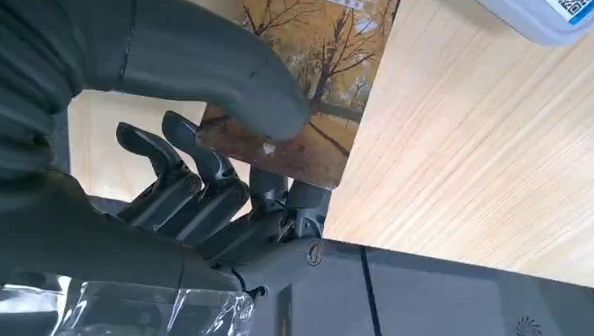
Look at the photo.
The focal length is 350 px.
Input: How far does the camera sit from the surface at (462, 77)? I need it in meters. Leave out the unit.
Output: 0.166
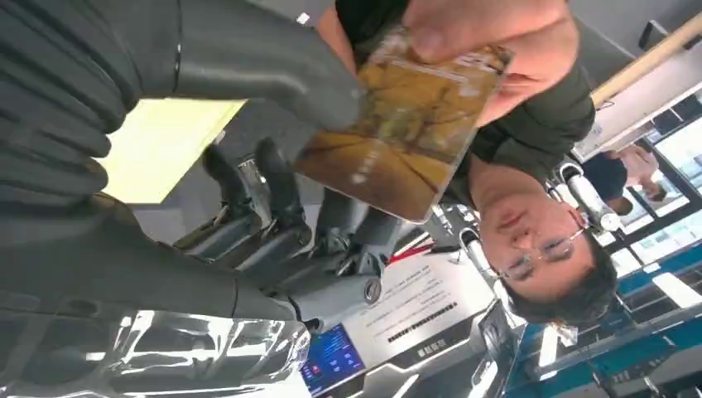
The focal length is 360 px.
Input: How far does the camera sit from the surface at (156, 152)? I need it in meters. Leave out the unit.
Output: 0.600
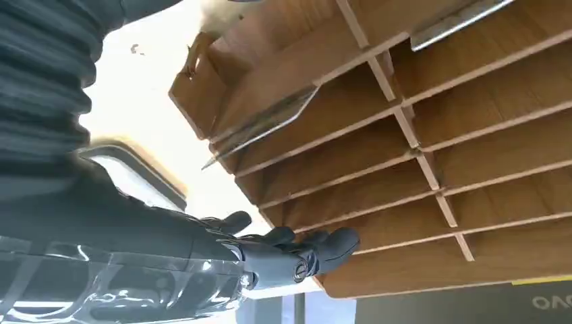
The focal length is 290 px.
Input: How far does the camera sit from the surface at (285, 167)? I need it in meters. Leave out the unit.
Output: 0.206
